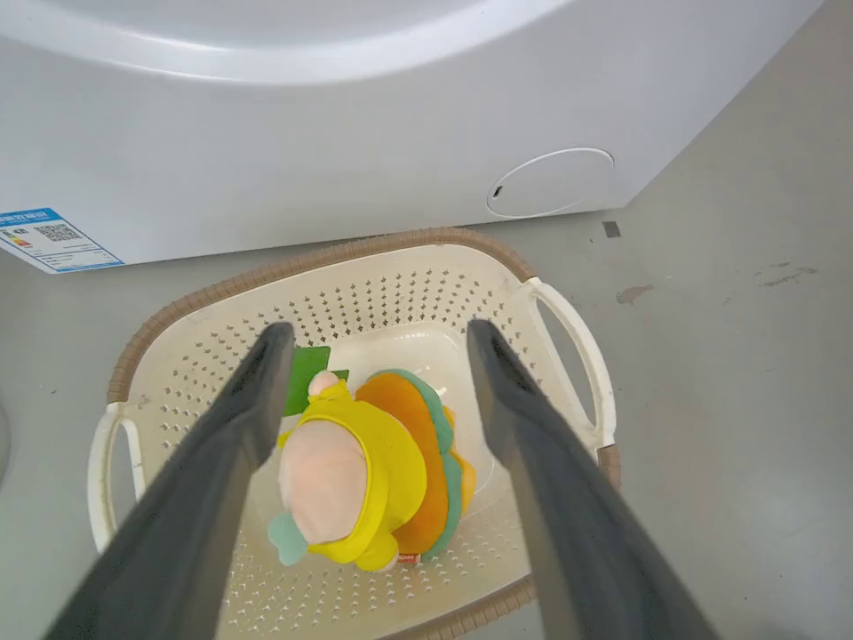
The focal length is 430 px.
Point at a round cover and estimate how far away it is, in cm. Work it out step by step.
Pixel: (551, 181)
Endpoints: (490, 192), (613, 174)
Size in the image = sqrt((613 - 490)^2 + (192 - 174)^2) = 124 px
True size: about 11.5 cm
Distance from the camera = focal length * true size / size in the image = 430 * 11.5 / 124 = 39.9 cm
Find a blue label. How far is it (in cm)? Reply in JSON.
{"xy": [44, 239], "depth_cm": 37.5}
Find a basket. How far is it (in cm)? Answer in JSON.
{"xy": [395, 284], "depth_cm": 36.4}
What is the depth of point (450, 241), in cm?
31.5
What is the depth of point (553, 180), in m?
0.392
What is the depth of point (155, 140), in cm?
28.6
